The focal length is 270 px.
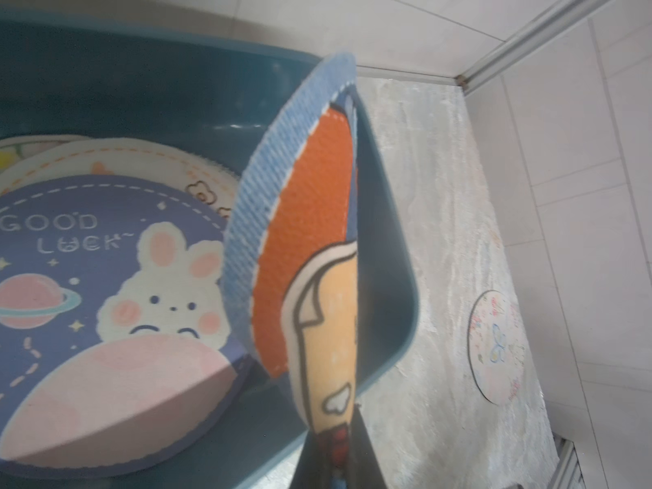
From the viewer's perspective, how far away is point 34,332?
15.9cm

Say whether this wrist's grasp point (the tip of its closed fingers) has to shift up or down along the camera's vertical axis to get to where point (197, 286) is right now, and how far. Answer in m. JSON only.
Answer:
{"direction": "up", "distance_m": 0.024}

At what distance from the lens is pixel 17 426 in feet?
0.50

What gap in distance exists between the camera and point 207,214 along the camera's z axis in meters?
0.21

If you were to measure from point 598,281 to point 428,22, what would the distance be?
18.74 inches

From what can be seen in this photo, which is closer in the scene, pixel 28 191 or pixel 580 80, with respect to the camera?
pixel 28 191

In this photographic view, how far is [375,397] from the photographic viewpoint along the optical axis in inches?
11.45

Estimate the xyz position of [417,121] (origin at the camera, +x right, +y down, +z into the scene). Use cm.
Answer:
(13.6, -17.0, 40.3)

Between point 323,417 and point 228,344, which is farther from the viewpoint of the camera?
point 228,344

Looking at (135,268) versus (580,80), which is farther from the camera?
(580,80)

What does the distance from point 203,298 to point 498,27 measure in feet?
1.65

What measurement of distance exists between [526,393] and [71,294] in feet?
2.07

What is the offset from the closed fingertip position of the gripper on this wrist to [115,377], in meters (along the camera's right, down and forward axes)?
(-0.134, 0.024, 0.080)

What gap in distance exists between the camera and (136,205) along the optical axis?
191 millimetres

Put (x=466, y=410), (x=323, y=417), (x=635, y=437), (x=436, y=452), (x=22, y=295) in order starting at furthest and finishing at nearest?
1. (x=635, y=437)
2. (x=466, y=410)
3. (x=436, y=452)
4. (x=22, y=295)
5. (x=323, y=417)

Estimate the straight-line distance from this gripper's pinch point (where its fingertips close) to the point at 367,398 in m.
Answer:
0.22

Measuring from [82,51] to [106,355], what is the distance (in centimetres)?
16.2

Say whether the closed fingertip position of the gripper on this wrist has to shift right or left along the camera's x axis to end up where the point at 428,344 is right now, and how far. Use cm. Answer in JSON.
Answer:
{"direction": "right", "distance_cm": 12.9}

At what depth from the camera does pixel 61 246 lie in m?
0.17

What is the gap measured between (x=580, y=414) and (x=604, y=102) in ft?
1.76

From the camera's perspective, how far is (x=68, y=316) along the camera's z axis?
16.6cm

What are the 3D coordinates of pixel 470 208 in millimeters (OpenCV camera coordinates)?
(244, -56, 448)

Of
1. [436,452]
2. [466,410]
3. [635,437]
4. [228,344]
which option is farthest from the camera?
[635,437]

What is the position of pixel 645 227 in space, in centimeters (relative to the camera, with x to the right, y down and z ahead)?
(48.2, -2.4, 38.5)

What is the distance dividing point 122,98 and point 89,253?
0.10m

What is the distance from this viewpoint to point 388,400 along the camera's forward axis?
30.0cm

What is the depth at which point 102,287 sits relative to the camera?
0.18 m
